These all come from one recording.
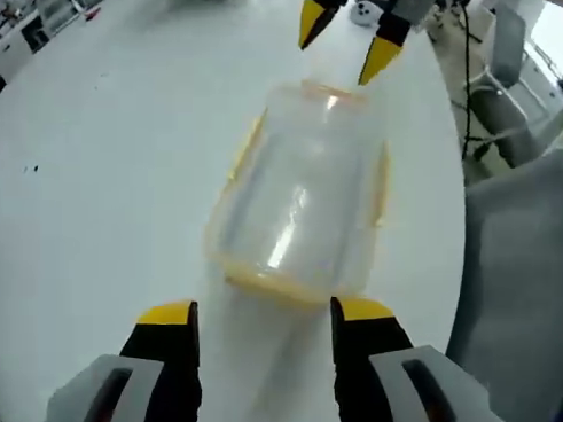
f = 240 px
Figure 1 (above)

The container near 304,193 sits 24.4 centimeters from the camera.
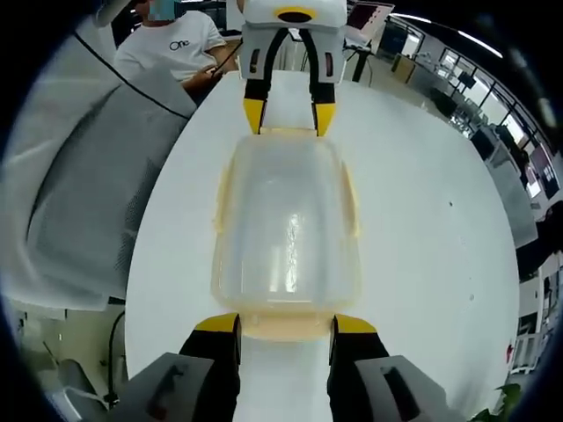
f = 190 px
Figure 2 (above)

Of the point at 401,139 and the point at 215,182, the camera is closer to the point at 215,182.
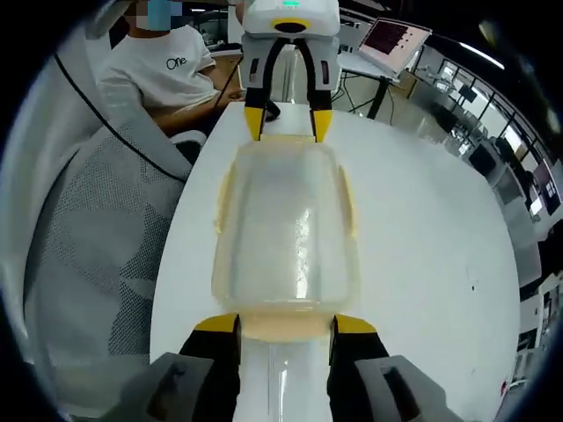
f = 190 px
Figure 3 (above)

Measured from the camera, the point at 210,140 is 33.3 centimeters away.
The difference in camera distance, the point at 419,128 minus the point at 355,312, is 203.2 centimeters.
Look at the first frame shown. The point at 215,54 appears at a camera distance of 32.1 centimeters.
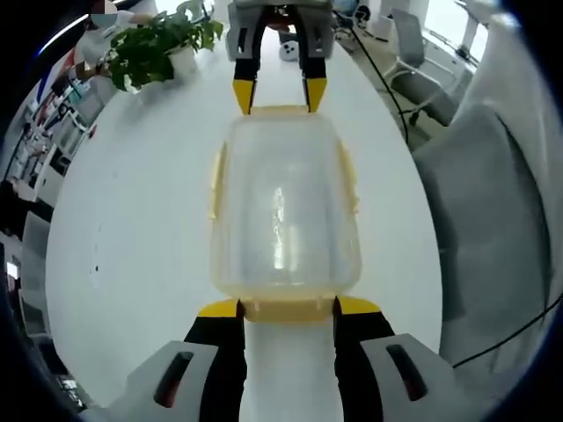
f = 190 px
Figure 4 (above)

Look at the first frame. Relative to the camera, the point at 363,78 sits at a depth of 17.3 centimeters.
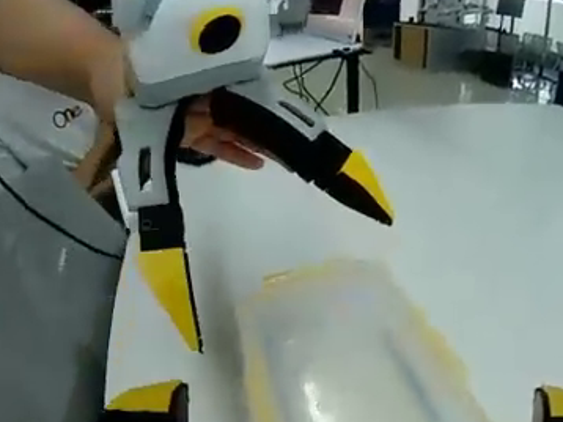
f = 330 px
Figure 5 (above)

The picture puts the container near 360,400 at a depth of 21.3 centimeters.
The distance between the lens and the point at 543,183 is 40.8 centimeters.
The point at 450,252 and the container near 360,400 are 19.4 centimeters apart.
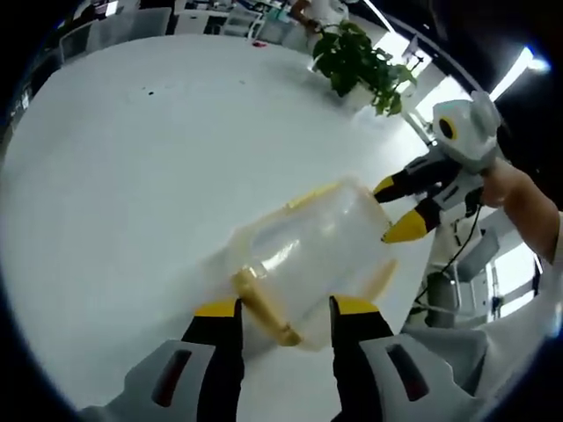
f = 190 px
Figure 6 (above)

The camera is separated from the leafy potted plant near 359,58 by 36.4 centimeters.
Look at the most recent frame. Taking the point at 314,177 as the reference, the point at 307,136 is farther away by 5.1 centimeters.
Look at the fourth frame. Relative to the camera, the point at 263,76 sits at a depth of 36.5 centimeters.
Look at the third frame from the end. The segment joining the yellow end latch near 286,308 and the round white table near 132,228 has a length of 28.9 centimeters.
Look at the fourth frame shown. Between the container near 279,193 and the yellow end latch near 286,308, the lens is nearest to the yellow end latch.
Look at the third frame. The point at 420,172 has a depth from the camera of 35.7 centimeters.
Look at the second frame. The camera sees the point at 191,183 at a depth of 25.6 centimeters.
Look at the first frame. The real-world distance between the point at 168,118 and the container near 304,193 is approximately 19.2 centimeters.
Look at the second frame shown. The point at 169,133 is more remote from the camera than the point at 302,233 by 11.4 centimeters.
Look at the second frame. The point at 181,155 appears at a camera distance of 27.9 centimeters.
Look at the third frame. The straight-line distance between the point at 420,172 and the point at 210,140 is 49.3 centimeters.
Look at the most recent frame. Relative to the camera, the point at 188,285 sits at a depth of 14.8 centimeters.
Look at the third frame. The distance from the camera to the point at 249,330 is 10.9 centimeters.
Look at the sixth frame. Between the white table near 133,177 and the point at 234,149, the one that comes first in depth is the white table near 133,177.
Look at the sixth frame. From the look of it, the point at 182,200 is 18.1 centimeters from the camera.
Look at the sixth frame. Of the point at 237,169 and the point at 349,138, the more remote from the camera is the point at 349,138.
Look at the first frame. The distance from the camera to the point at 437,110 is 32.0 centimeters.
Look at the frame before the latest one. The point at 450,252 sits 32.3 centimeters from the camera.
